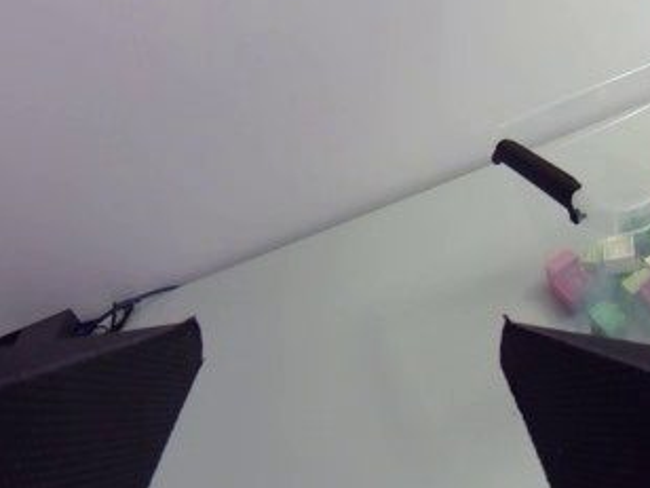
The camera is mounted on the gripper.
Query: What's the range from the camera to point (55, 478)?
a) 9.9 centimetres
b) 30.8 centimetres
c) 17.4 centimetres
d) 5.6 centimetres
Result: d)
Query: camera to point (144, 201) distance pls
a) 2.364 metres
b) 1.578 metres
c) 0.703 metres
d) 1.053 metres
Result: c)
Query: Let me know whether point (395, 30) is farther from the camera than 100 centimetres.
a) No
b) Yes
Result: a)
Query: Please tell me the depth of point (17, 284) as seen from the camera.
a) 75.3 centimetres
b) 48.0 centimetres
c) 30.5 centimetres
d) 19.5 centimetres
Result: a)
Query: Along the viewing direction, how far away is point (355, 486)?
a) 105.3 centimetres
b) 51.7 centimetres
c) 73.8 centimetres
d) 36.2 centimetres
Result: d)
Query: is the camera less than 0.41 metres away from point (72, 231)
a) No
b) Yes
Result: a)
